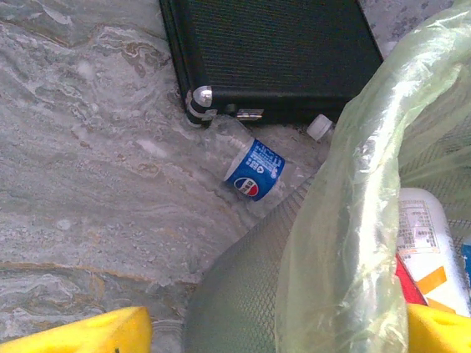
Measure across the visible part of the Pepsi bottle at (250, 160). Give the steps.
Physical size ≈ 5.4 cm
Endpoints: (231, 185), (263, 144)
Size in pixels = √((263 − 231)² + (185 − 144)²) = 52 px
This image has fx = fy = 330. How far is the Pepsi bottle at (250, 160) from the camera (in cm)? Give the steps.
Depth = focal length × physical size ÷ size in pixels = 330 × 5.4 ÷ 52 = 34.3 cm
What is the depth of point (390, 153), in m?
0.077
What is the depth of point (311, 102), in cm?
39.3
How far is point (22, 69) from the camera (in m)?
0.320
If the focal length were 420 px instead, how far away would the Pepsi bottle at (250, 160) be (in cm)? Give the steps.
Depth = focal length × physical size ÷ size in pixels = 420 × 5.4 ÷ 52 = 43.6 cm
